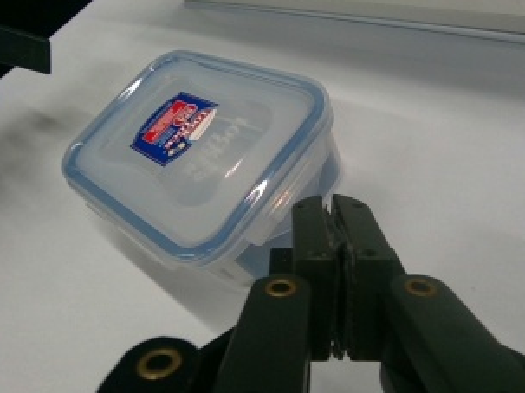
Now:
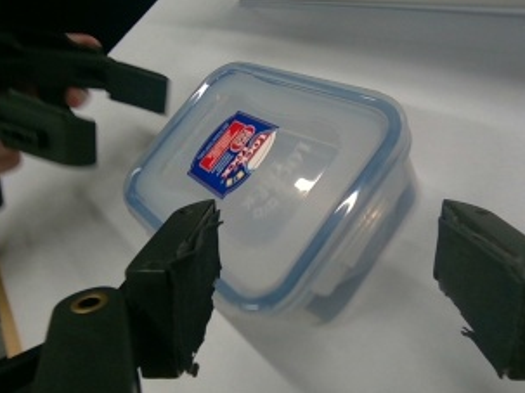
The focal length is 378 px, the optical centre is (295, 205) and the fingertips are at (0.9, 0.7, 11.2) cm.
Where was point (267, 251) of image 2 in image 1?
[203, 209]
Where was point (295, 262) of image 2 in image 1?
[229, 216]
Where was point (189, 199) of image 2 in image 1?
[132, 169]
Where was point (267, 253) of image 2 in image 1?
[204, 210]
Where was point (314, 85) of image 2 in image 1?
[251, 71]
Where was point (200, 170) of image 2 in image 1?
[143, 143]
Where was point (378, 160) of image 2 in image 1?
[303, 130]
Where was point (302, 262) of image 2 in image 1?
[235, 216]
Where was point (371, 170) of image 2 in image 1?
[298, 139]
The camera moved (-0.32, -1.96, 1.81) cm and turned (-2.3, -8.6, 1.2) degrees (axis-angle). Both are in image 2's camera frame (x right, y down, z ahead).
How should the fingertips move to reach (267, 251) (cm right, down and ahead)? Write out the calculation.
Match in image 1: (203, 209)
Lens distortion: small
Corrected for the turn = (203, 209) rotated by (2.3, 8.6, -1.2) degrees = (261, 195)
Disparity in y = 195 − 251 = -56 px
Pixels from centre = 195 − 205 = -10 px
Depth = (focal length × move down − pixels from centre × move ahead) ÷ disparity = (378 × (-1.96) − (-10) × 1.81) ÷ (-56) = (-740.88 − (-18.1)) ÷ (-56) = -722.78 ÷ (-56) = 12.9 cm
Right of the camera = (x − centre x) × depth ÷ focal length = (267 − 295) × 12.9 ÷ 378 = -1.0 cm
Down from the camera = (y − centre y) × depth ÷ focal length = (251 − 205) × 12.9 ÷ 378 = 1.6 cm
From the fingertips = (right, down, depth) − fingertips = (-1.0, 1.6, 12.9) − (0.9, 0.7, 11.2) = (-1.9, 0.9, 1.7) cm
Between the fingers? maybe
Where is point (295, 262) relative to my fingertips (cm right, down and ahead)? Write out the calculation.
Match in image 1: (229, 216)
Lens distortion: small
Corrected for the turn = (229, 216) rotated by (2.3, 8.6, -1.2) degrees = (286, 202)
Disparity in y = 202 − 262 = -60 px
Pixels from centre = 202 − 205 = -3 px
Depth = (focal length × move down − pixels from centre × move ahead) ÷ disparity = (378 × (-1.96) − (-3) × 1.81) ÷ (-60) = (-740.88 − (-5.43)) ÷ (-60) = -735.45 ÷ (-60) = 12.3 cm
Right of the camera = (x − centre x) × depth ÷ focal length = (295 − 295) × 12.3 ÷ 378 = 0.0 cm
Down from the camera = (y − centre y) × depth ÷ focal length = (262 − 205) × 12.3 ÷ 378 = 1.9 cm
From the fingertips = (right, down, depth) − fingertips = (0.0, 1.9, 12.3) − (0.9, 0.7, 11.2) = (-0.9, 1.2, 1.1) cm
Between the fingers? maybe
